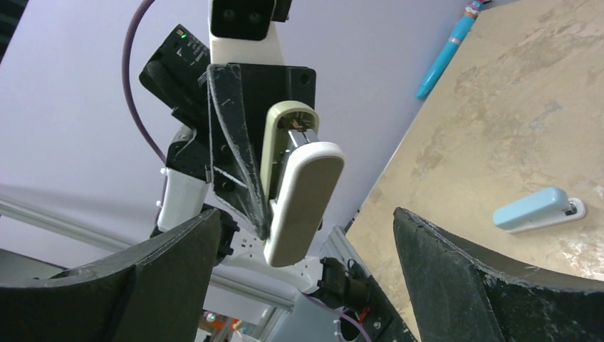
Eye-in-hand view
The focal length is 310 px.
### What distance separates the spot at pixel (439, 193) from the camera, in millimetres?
Roughly 648 millimetres from the viewpoint.

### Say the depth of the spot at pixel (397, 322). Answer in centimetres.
I'd estimate 59.2 centimetres.

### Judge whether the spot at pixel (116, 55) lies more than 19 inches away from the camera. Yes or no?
yes

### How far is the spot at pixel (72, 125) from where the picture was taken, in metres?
That's 0.725 metres.

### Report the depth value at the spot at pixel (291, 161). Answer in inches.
5.9 inches.

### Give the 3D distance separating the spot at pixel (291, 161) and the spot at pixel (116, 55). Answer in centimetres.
The distance is about 74.6 centimetres.

